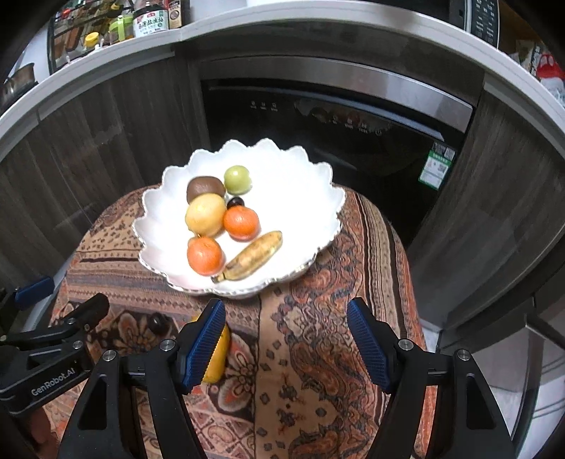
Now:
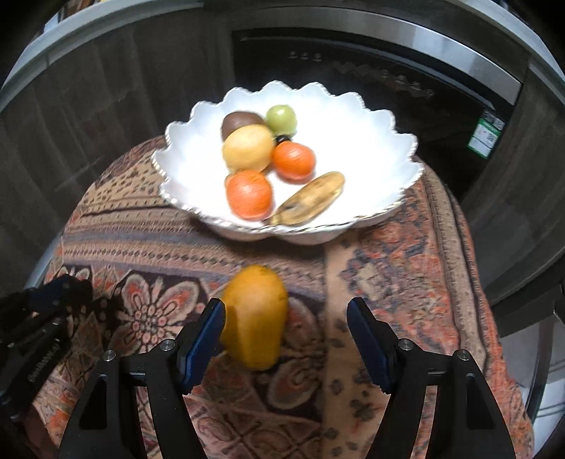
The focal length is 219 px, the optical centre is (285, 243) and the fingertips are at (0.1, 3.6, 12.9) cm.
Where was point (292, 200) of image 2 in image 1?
[234, 261]
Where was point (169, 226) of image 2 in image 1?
[150, 277]
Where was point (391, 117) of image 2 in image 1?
[330, 170]
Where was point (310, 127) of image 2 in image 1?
[263, 182]
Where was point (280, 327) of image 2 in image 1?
[224, 355]
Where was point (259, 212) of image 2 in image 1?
[211, 270]
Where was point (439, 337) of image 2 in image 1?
[357, 366]
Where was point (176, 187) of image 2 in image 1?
[151, 250]
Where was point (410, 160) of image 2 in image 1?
[336, 216]
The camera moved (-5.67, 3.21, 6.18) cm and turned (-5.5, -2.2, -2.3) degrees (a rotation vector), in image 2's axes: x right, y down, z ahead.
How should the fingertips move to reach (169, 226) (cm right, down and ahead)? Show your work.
In image 1: (150, 277)
Lens distortion: too large to triangulate
Estimated depth ≈ 21.3 cm
Right of the camera ≈ -12.5 cm
Down from the camera ≈ -1.8 cm
From the fingertips = (right, down, depth) − fingertips = (-12.5, -1.8, 21.3) − (0.1, 3.6, 12.9) = (-12.6, -5.4, 8.4) cm
If I closed now, would that point be between the fingertips? no
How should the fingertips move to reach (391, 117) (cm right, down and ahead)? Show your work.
In image 1: (330, 170)
Lens distortion: too large to triangulate
Estimated depth ≈ 22.3 cm
Right of the camera ≈ 13.7 cm
Down from the camera ≈ -16.2 cm
From the fingertips = (right, down, depth) − fingertips = (13.7, -16.2, 22.3) − (0.1, 3.6, 12.9) = (13.6, -19.8, 9.4) cm
If I closed now, would that point be between the fingertips? no
